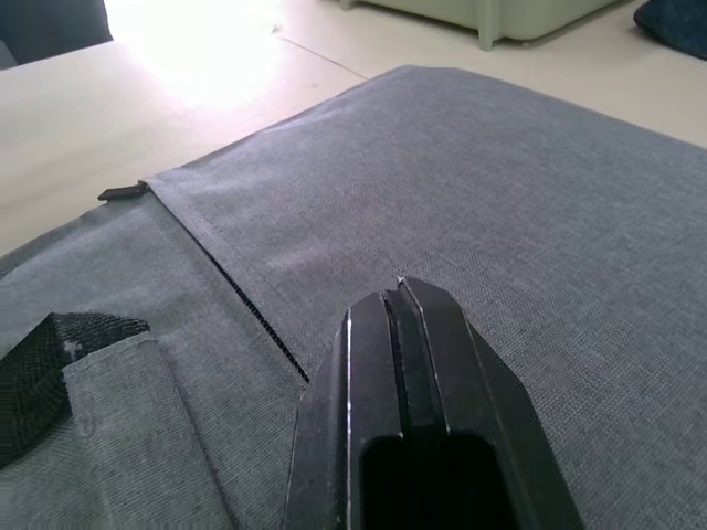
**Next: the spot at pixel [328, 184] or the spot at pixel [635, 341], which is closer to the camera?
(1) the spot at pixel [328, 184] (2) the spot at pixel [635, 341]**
2

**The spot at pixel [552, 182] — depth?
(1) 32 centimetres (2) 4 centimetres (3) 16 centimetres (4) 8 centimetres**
3

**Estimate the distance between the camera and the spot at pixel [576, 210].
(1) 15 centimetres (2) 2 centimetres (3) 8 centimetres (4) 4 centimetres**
1

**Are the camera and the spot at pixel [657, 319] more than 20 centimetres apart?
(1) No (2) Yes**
1

